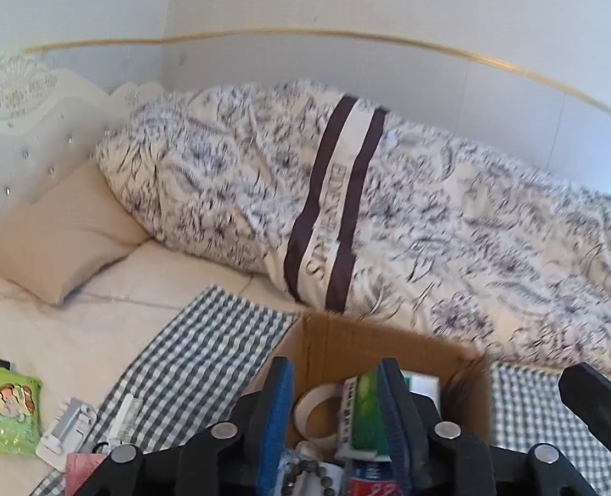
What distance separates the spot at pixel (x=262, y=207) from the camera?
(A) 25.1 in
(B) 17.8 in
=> A
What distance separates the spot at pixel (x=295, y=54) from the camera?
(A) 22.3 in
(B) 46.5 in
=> B
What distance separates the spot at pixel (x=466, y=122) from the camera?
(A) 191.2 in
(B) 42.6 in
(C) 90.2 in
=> B
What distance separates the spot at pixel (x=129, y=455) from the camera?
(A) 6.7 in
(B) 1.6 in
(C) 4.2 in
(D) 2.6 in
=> D
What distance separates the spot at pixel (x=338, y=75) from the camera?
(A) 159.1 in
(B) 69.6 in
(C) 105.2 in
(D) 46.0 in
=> D
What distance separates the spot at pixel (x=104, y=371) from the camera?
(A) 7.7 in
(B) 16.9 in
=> B
